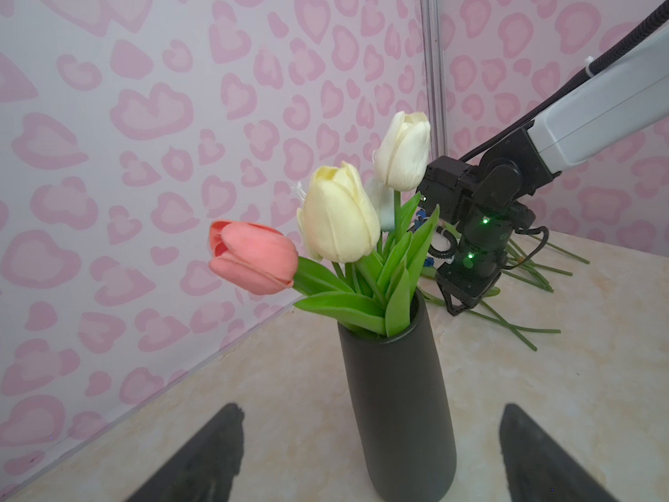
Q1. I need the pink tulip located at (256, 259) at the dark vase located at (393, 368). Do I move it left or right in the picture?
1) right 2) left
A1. 1

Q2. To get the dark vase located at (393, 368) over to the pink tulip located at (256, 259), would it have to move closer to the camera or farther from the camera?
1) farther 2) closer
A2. 2

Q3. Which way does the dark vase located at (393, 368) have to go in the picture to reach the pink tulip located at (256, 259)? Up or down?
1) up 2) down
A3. 1

